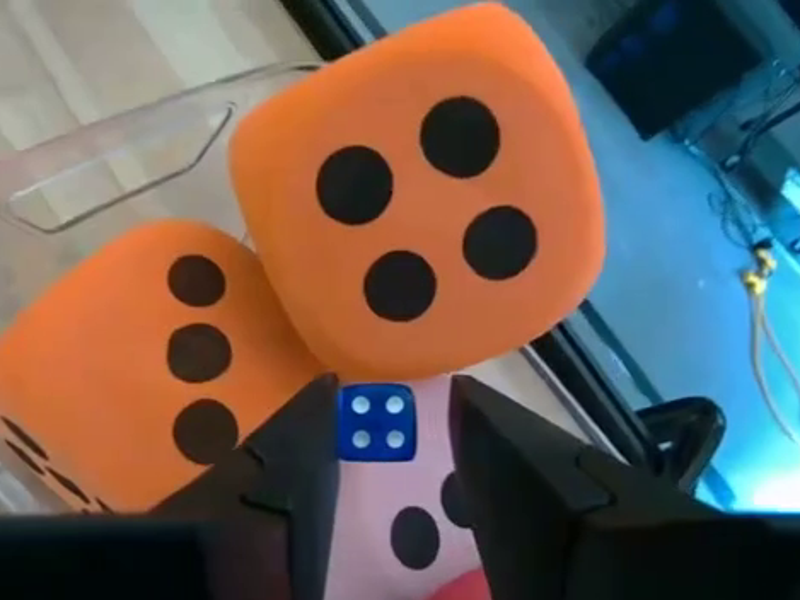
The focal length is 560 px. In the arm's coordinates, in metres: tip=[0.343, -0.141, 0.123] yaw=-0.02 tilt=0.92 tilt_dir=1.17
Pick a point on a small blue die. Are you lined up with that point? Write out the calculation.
Small blue die: pixel (376, 423)
Where the gripper would land if it went straight down: (402, 398)
Offset right in the picture ≈ -0.007 m
Offset up in the picture ≈ -0.006 m
Picture right, in the arm's axes = (cos(yaw), sin(yaw)) = (cos(-0.02), sin(-0.02)) = (1.000, -0.020)
Picture up, in the arm's axes = (-sin(yaw), cos(yaw)) = (0.020, 1.000)
Move = offset right × picture right + offset up × picture up = -0.007 × (1.000, -0.020) + (-0.006) × (0.020, 1.000) = (-0.007, -0.006) m
New position = tip + move = (0.343, -0.141) + (-0.007, -0.006) = (0.336, -0.147) m
Distance to move = √((-0.007)² + (-0.006)²) = 0.009 m
Lined up (within 0.02 m)? 0.009 < 0.02, so yes
